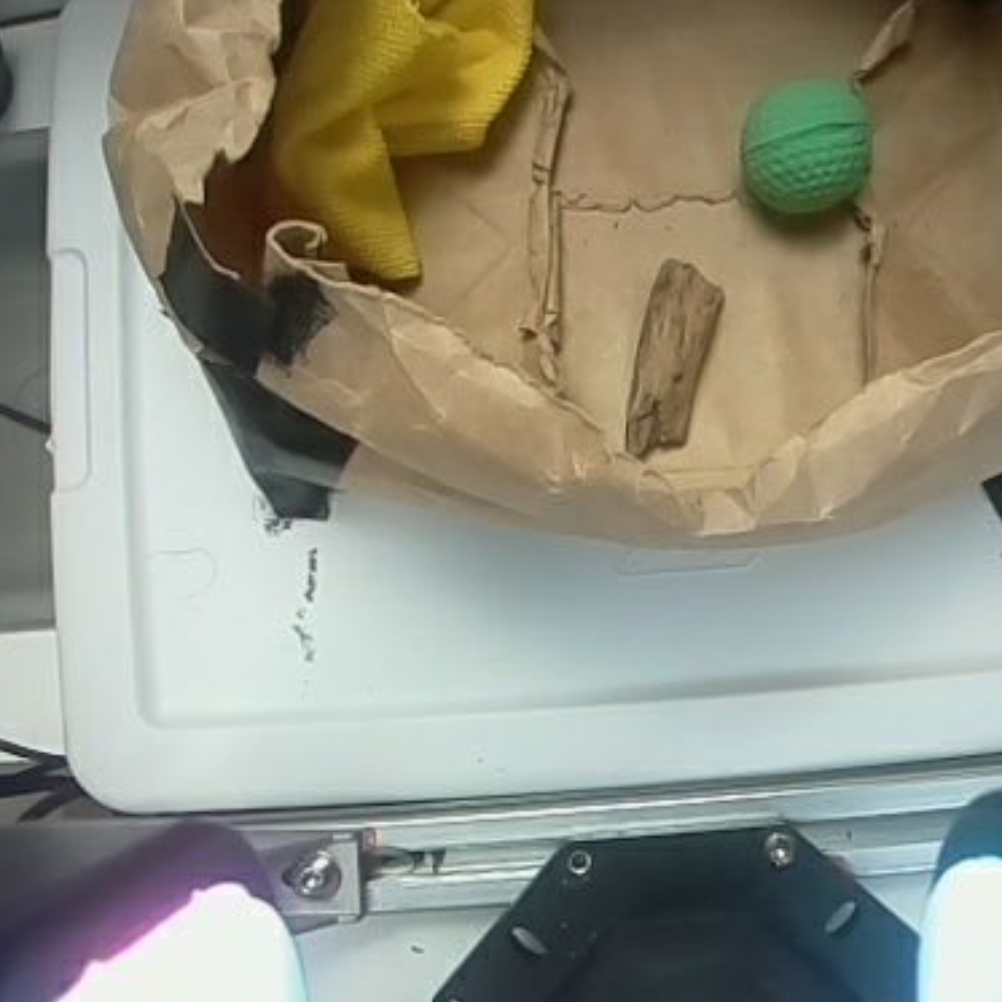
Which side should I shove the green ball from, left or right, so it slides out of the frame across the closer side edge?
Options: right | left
left
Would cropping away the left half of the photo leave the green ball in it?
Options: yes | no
yes
